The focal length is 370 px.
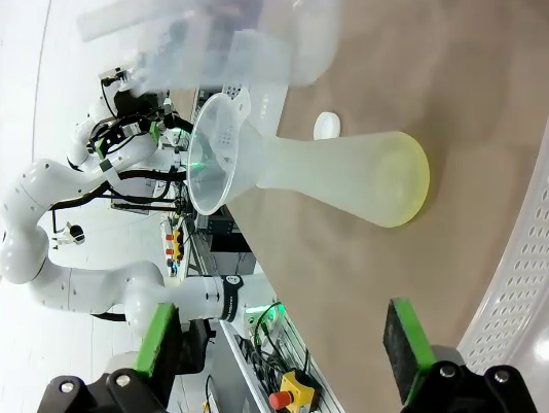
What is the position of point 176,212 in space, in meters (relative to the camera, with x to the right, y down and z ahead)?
(-0.613, 0.038, 2.275)

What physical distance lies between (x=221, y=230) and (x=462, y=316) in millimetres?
1839

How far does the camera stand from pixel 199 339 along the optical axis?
2.547 metres

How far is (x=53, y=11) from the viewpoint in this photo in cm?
305.8

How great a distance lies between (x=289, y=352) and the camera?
0.894 m

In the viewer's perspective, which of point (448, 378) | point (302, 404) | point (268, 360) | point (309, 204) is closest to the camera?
point (448, 378)

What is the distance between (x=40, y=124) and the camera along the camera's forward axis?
11.674ft

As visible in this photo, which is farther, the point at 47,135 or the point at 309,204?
the point at 47,135

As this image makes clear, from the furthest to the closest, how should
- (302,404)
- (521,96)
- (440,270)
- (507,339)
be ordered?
(302,404) > (440,270) > (521,96) > (507,339)

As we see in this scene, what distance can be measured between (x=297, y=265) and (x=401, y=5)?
419mm

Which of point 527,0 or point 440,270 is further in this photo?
point 440,270

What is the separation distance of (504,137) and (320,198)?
178 mm

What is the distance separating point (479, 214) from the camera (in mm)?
299

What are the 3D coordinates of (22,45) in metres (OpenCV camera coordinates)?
(-2.696, -1.729, 3.080)

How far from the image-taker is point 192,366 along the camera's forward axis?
2.541 m

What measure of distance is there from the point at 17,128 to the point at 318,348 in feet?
14.187

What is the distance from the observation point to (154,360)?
104 mm

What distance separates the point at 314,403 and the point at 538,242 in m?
0.691

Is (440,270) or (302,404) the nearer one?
(440,270)

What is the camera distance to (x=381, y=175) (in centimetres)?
33.9

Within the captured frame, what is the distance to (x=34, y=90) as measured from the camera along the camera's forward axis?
3360mm

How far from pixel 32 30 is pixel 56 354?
3.229 m

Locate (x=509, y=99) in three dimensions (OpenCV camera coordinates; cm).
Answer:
(20.4, -9.3, 27.0)
